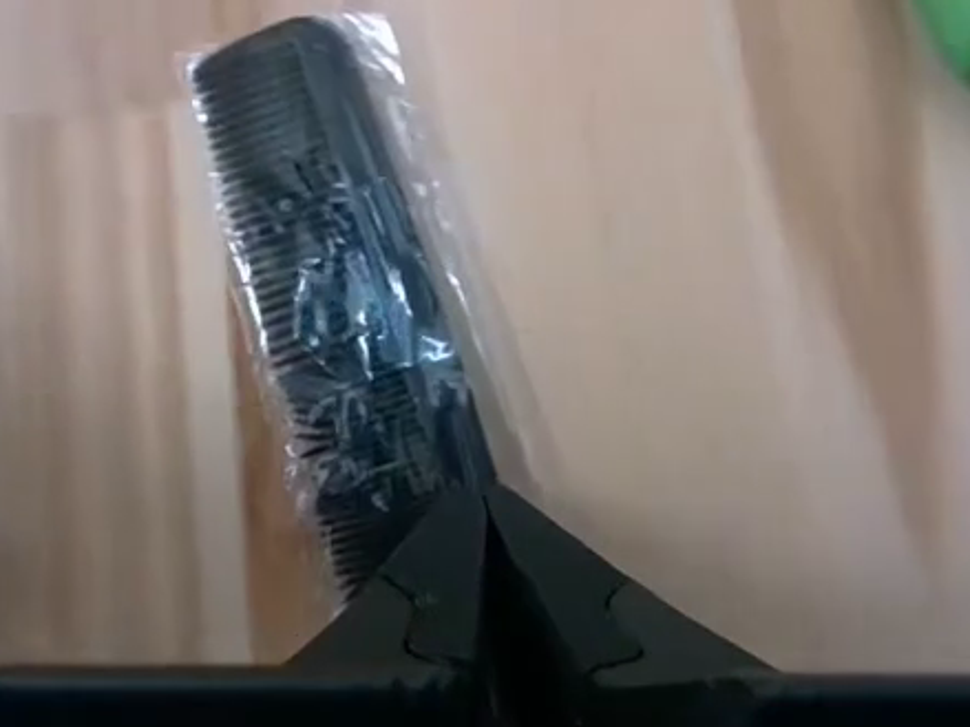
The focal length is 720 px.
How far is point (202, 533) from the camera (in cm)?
11.3
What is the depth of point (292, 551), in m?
0.112
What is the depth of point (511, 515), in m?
0.091
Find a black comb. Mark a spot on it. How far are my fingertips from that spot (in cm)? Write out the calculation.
Where the fingertips would meet: at (474, 529), depth ≈ 11.0 cm
Black comb: at (352, 341), depth ≈ 11.4 cm
Ahead = object depth - fingertip depth = 11.4 - 11.0 = 0.4 cm
Right of the fingertips ≈ -1.9 cm
Down from the fingertips ≈ -2.9 cm
Distance = sqrt(ahead^2 + right^2 + down^2) = sqrt(0.4^2 + (-1.9)^2 + (-2.9)^2) = 3.5 cm
